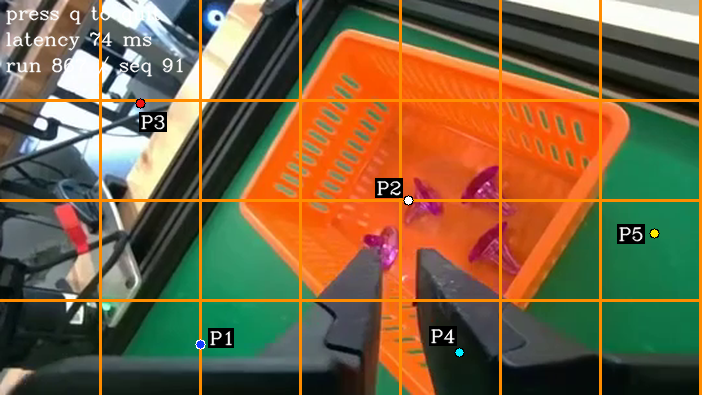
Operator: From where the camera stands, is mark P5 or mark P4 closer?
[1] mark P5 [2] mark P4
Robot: [2]
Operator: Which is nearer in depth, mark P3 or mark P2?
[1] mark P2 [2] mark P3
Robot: [1]
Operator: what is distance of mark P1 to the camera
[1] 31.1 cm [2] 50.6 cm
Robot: [1]
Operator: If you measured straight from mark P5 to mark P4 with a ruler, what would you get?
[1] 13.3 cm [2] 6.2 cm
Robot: [1]
